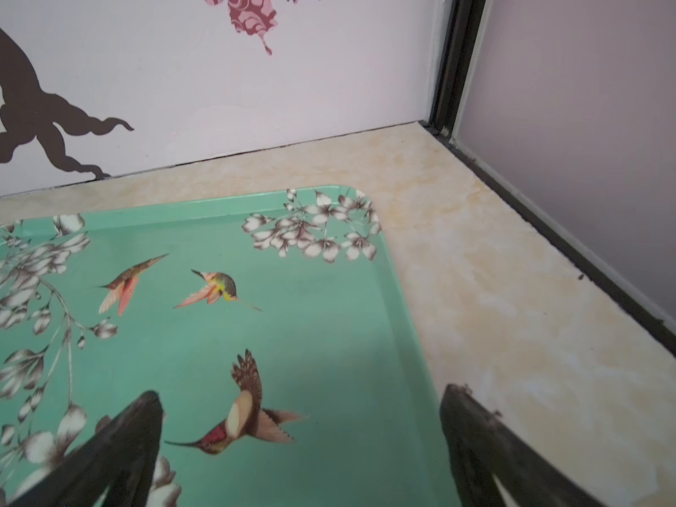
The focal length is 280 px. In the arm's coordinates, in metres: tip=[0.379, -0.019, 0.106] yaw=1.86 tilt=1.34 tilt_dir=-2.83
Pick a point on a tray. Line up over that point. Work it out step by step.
Tray: pixel (25, 366)
Spot straight below the gripper: (321, 481)
Error right in the picture ≈ -0.226 m
Error up in the picture ≈ 0.068 m
Picture right, in the arm's axes = (cos(yaw), sin(yaw)) = (cos(1.86), sin(1.86)) = (-0.285, 0.958)
Picture up, in the arm's axes = (-sin(yaw), cos(yaw)) = (-0.958, -0.285)
Move = error right × picture right + error up × picture up = -0.226 × (-0.285, 0.958) + 0.068 × (-0.958, -0.285) = (-0.001, -0.236) m
Goal = tip + move = (0.379, -0.019) + (-0.001, -0.236) = (0.378, -0.255) m
Length of the move = √((-0.001)² + (-0.236)²) = 0.236 m
Already lined up (within 0.02 m)? 0.236 ≥ 0.02, so no
